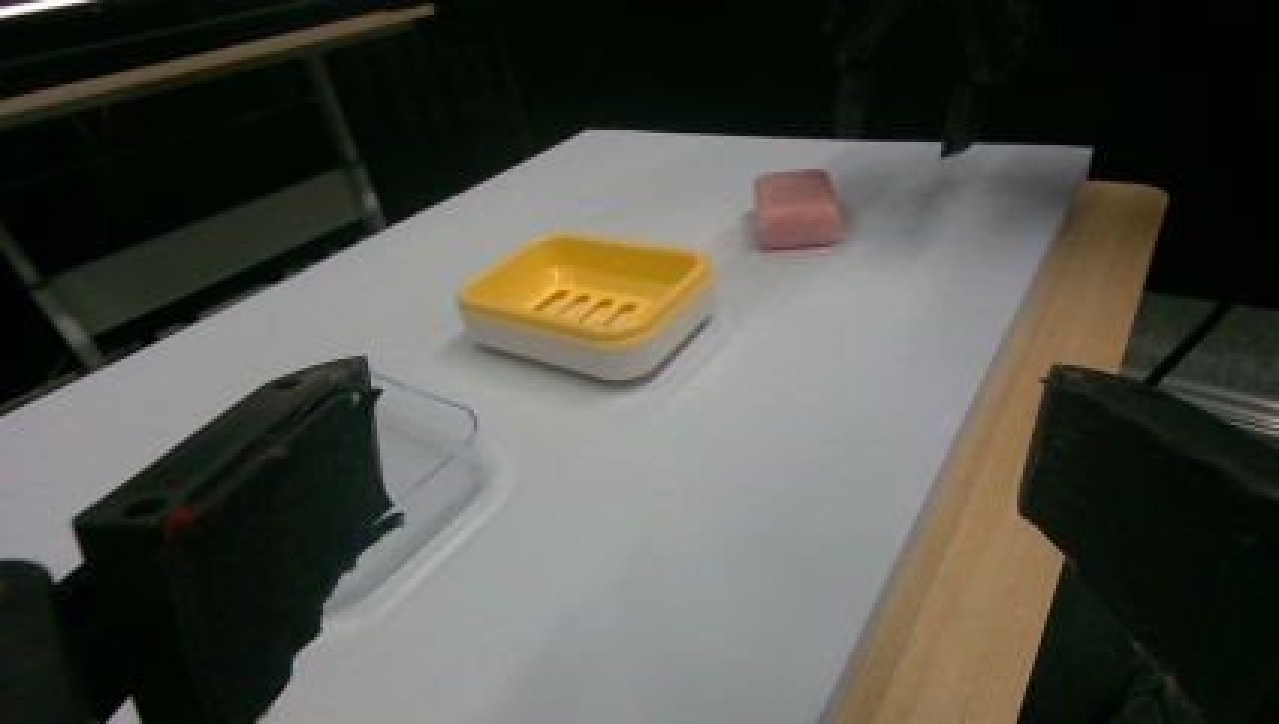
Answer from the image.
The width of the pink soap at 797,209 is 51 millimeters.
